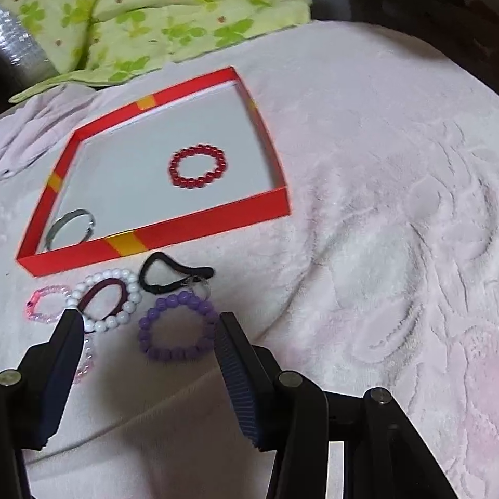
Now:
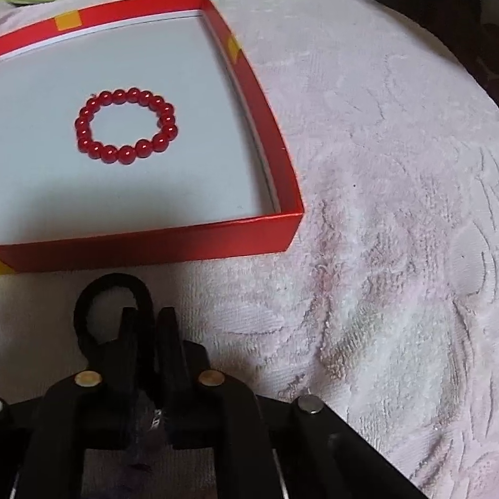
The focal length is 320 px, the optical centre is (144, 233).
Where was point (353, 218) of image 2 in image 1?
[335, 192]
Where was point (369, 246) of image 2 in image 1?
[346, 205]
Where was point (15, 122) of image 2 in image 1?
[128, 174]
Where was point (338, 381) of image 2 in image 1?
[321, 269]
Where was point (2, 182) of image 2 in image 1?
[128, 208]
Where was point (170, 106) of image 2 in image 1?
[221, 152]
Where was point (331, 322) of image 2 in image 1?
[317, 242]
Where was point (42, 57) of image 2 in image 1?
[134, 131]
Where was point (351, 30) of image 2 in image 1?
[345, 64]
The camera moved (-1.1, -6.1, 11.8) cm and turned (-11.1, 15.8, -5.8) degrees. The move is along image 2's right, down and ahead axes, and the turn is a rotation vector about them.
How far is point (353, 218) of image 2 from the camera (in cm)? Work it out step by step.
Same point in image 1: (335, 192)
Lens distortion: too large to triangulate
Depth: about 13.5 cm
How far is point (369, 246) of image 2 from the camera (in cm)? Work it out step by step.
Same point in image 1: (346, 205)
Lens distortion: too large to triangulate
Depth: about 12.5 cm
